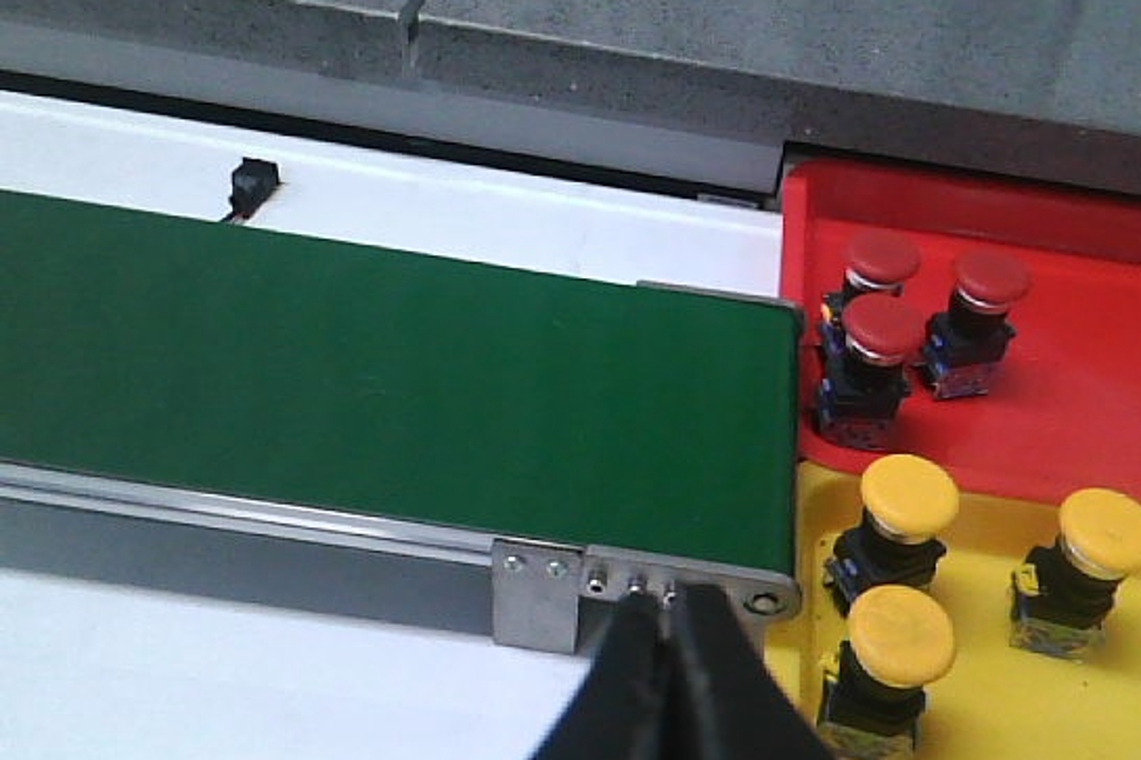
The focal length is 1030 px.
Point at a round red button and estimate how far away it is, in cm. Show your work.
Position in the image: (882, 323)
Edges: (844, 328), (922, 328)
Span in the image = 922 - 844 = 78 px
Actual span ≈ 3.4 cm
Depth = focal length * actual span / span in the image = 1030 * 3.4 / 78 = 44.9 cm
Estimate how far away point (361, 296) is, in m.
0.450
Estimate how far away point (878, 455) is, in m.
0.506
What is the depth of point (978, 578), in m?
0.461
